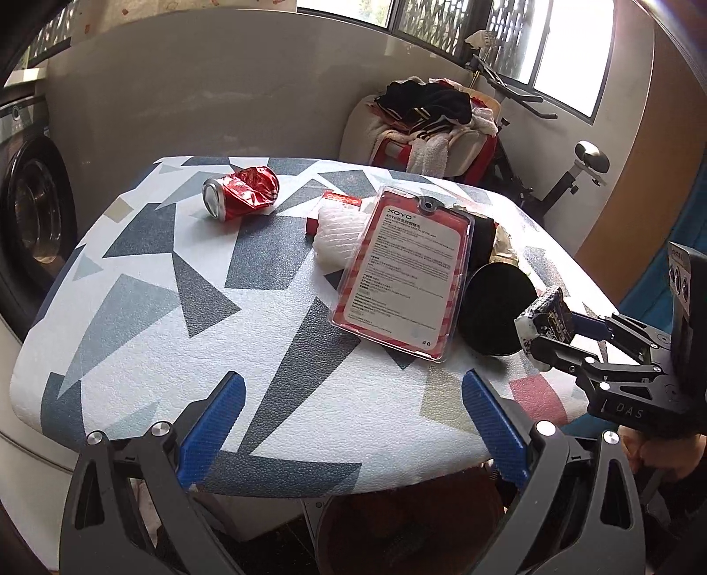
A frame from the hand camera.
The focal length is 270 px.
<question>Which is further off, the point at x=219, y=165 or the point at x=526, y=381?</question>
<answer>point at x=219, y=165</answer>
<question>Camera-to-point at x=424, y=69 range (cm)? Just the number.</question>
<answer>109.9</answer>
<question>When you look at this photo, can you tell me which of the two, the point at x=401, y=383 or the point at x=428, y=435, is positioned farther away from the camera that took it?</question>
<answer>point at x=401, y=383</answer>
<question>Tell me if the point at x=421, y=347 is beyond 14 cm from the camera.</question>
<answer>Yes</answer>
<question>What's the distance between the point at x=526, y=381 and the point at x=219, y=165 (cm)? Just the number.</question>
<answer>61.2</answer>
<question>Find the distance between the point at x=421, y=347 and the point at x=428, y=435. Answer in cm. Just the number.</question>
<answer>7.6</answer>
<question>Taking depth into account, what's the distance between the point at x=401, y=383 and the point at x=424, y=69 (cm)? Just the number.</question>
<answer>164.6</answer>
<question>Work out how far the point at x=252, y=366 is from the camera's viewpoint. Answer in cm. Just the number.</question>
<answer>19.7</answer>
